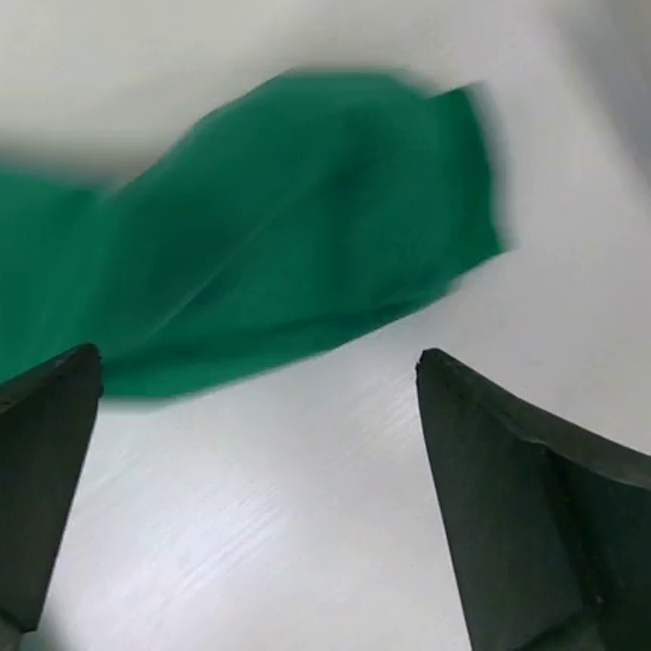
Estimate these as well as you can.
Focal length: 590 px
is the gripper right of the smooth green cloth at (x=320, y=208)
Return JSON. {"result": false}
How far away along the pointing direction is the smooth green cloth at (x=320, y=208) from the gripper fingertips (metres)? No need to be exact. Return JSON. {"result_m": 0.10}
